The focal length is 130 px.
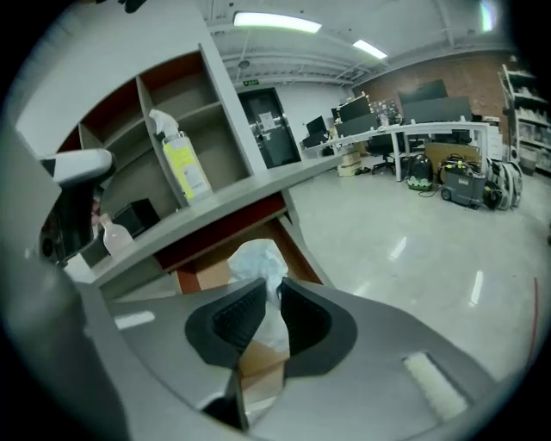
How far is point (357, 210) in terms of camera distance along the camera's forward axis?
1.21 metres

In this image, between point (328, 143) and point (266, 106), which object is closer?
point (328, 143)

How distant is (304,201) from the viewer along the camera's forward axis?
191.8cm

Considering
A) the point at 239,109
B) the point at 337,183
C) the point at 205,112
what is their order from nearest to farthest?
the point at 205,112 → the point at 239,109 → the point at 337,183

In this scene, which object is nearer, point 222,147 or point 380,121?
point 222,147

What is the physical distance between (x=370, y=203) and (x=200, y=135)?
1.54 m

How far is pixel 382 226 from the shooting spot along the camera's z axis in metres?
0.88

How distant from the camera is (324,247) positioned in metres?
0.97

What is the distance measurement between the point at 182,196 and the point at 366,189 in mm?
1958

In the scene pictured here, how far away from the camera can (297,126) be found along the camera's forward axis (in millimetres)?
3014

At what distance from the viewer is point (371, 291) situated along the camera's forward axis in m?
0.52

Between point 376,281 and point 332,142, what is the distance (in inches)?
93.19

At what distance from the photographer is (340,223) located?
45.02 inches

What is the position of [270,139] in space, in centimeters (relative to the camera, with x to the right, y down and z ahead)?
(-14.3, -199.8, 305.2)

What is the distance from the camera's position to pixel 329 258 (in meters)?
0.85

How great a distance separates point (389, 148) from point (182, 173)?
2586 mm

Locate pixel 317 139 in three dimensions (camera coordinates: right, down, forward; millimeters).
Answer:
(867, -1648, 2454)
